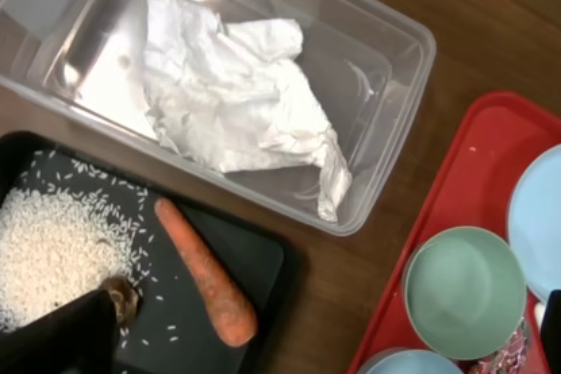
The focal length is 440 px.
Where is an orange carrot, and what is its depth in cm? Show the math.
Pixel: (229, 309)
Edge pixels: (179, 210), (245, 342)
Size in the image = √((245 - 179)² + (342 - 210)²) = 148 px
Physical size ≈ 13.0 cm
Depth = focal length · physical size / size in the image = 440 · 13.0 / 148 = 38.6 cm
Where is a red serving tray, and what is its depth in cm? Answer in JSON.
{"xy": [511, 130], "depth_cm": 47.7}
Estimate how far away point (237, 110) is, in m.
0.41
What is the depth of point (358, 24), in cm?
40.0
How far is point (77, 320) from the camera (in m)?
0.08
